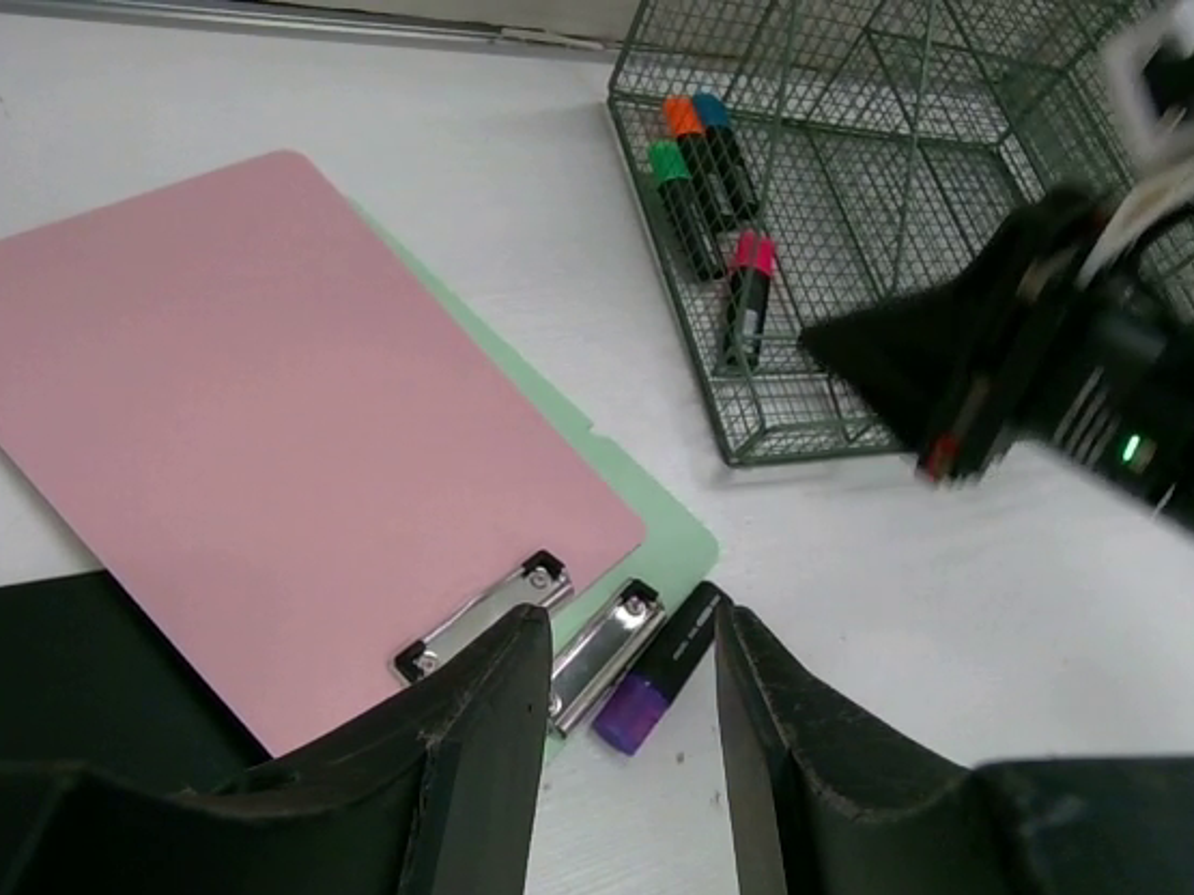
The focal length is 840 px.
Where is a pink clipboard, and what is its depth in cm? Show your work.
Pixel: (216, 371)
Endpoints: (84, 216), (440, 619)
Span in pixels = √((440 - 84)² + (619 - 216)²) = 538 px
Physical span ≈ 27.2 cm
Distance = focal length × physical span / span in pixels = 840 × 27.2 / 538 = 42.5 cm
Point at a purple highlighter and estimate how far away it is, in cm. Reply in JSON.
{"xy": [665, 665], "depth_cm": 42.6}
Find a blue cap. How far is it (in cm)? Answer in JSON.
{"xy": [708, 106], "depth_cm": 60.4}
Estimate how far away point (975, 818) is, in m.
0.036
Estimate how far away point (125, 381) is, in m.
0.391
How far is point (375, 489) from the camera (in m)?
0.415
